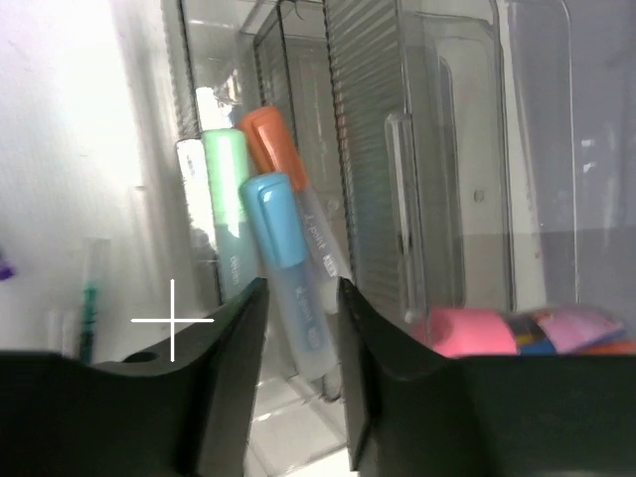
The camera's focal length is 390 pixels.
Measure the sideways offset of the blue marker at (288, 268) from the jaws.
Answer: 9 mm to the left
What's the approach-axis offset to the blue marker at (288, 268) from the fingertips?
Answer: roughly 34 mm
